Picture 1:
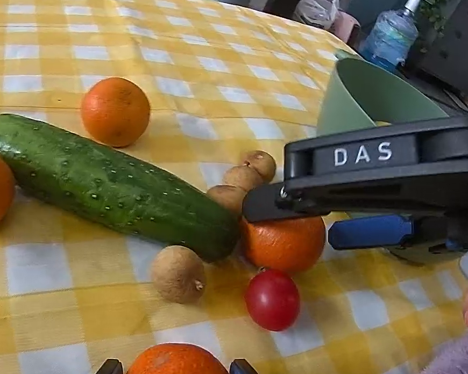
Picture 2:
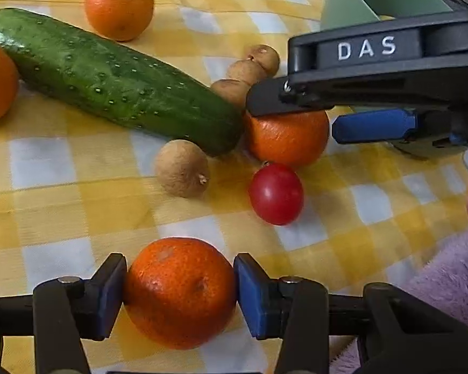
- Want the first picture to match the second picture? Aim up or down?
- Down.
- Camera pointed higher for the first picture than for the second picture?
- Yes.
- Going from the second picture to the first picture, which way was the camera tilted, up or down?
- Up.
